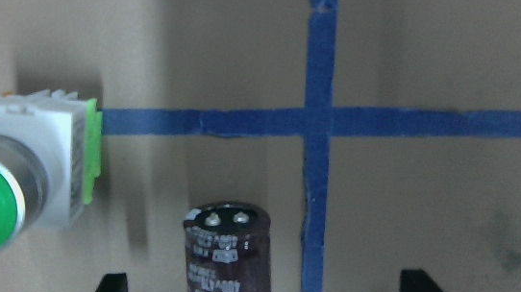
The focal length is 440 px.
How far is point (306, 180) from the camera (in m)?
0.166
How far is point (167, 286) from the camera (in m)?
0.175
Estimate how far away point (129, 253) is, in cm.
17.2
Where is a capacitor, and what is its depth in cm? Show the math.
Pixel: (226, 232)
Edge pixels: (186, 277), (269, 275)
Size in the image = sqrt((269 - 186)**2 + (277 - 275)**2) = 83 px
True size ~ 2.8 cm
Distance = focal length * true size / size in the image = 440 * 2.8 / 83 = 14.8 cm
